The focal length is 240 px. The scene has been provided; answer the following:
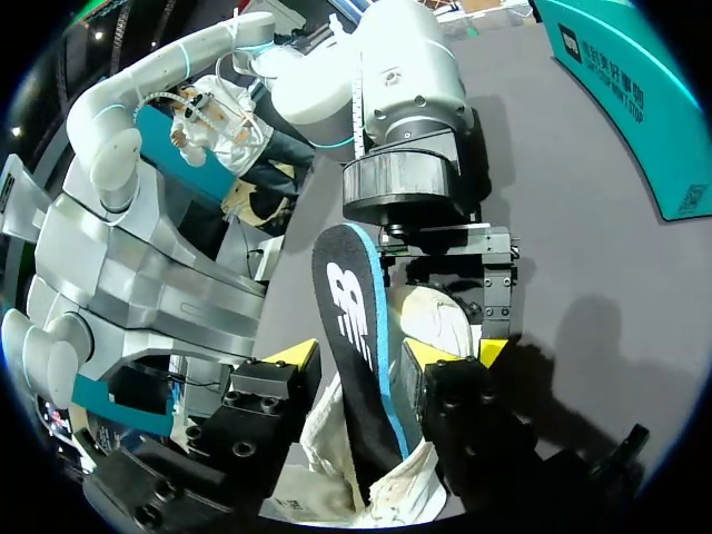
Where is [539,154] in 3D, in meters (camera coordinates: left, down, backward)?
(-0.207, -0.118, -0.197)

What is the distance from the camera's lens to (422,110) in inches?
5.74

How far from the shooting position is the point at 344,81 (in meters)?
0.19

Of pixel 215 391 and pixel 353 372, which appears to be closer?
pixel 353 372

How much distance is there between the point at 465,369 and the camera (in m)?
0.08

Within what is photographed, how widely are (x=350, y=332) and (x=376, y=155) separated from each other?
9.6cm

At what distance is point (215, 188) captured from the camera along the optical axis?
1802 millimetres

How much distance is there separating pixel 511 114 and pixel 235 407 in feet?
1.32

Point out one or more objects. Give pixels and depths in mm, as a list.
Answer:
- insole (356, 335): 123 mm

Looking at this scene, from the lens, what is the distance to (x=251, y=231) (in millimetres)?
1128

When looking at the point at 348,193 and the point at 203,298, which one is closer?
the point at 348,193

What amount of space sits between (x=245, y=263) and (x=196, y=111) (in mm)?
887

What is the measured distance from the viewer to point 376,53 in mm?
152

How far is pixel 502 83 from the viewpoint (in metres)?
0.27

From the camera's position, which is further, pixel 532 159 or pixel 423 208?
pixel 532 159

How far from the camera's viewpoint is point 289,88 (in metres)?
0.20

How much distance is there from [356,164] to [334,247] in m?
0.05

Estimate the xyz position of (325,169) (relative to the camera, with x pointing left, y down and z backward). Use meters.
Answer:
(0.079, -0.192, -0.497)
